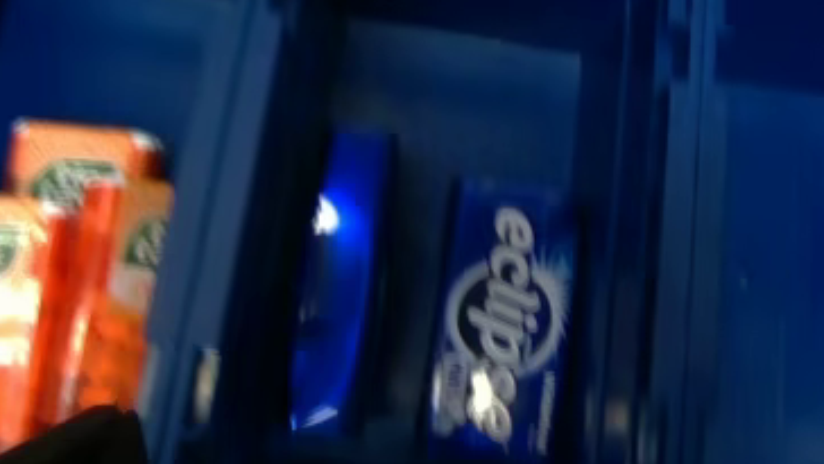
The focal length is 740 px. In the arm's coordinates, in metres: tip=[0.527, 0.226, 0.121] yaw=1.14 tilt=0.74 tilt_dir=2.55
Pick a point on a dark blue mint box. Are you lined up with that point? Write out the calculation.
Dark blue mint box: at (503, 324)
Where the gripper would land if lowered straight down: (444, 385)
Gap right in the image ≈ 0.016 m
Gap up in the image ≈ 0.016 m
Image right, in the arm's axes = (cos(yaw), sin(yaw)) = (cos(1.14), sin(1.14)) = (0.418, 0.909)
Image up, in the arm's axes = (-sin(yaw), cos(yaw)) = (-0.909, 0.418)
Move = gap right × image right + gap up × image up = 0.016 × (0.418, 0.909) + 0.016 × (-0.909, 0.418) = (-0.008, 0.021) m
Target = tip + move = (0.527, 0.226) + (-0.008, 0.021) = (0.519, 0.247) m
Distance to move = √((-0.008)² + 0.021²) = 0.022 m
Lined up (within 0.02 m)? 0.022 ≥ 0.02, so no
